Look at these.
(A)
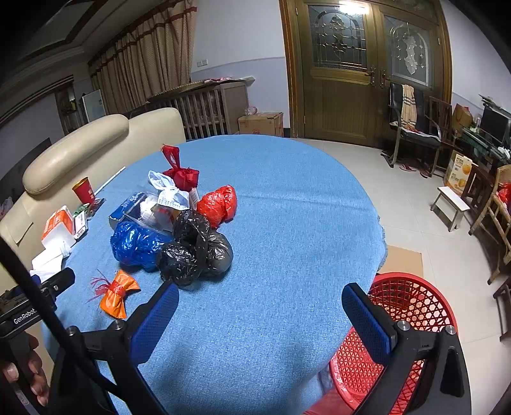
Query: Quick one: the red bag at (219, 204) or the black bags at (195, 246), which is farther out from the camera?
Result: The red bag
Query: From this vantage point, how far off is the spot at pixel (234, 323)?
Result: Approximately 7.6 inches
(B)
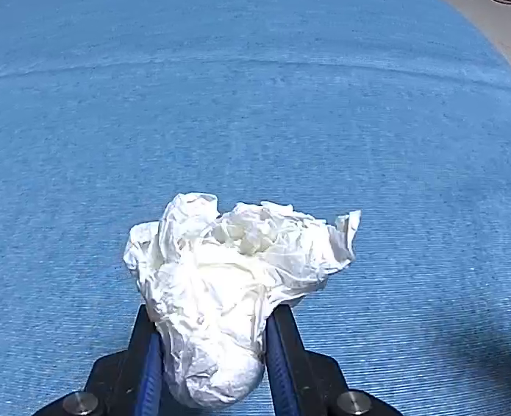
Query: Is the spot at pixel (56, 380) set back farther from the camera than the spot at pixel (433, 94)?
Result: No
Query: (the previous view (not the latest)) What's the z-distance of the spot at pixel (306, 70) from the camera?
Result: Approximately 69.8 inches
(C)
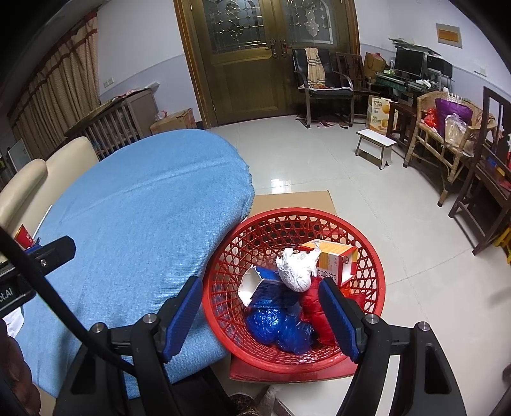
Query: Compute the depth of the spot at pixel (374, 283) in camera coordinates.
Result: Approximately 9.1 inches
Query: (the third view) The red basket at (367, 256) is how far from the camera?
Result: Approximately 9.8 inches
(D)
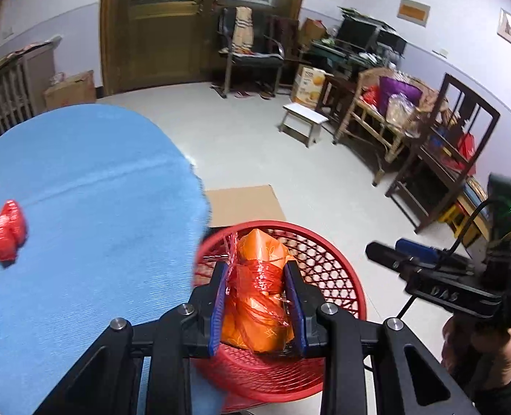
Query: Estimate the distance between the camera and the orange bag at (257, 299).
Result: Approximately 3.9 inches
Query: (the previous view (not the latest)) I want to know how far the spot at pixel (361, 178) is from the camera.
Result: Approximately 48.6 inches
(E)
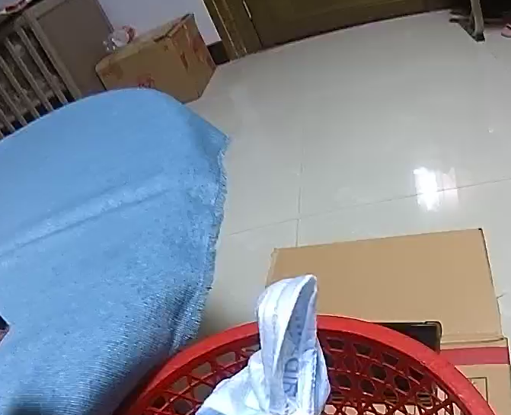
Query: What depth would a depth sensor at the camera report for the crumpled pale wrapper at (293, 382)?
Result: Approximately 4.7 inches
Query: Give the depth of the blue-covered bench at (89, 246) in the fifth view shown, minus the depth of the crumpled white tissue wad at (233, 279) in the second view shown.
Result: 8.2 inches
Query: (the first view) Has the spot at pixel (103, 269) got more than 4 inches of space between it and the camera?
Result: Yes
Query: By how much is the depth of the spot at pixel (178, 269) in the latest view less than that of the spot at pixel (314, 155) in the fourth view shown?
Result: 47.8 inches
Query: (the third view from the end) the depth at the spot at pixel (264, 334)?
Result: Approximately 10.2 inches
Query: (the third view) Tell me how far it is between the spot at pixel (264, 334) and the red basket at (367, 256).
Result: Approximately 7.4 inches
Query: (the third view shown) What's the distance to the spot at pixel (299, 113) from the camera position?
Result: Approximately 90.7 inches
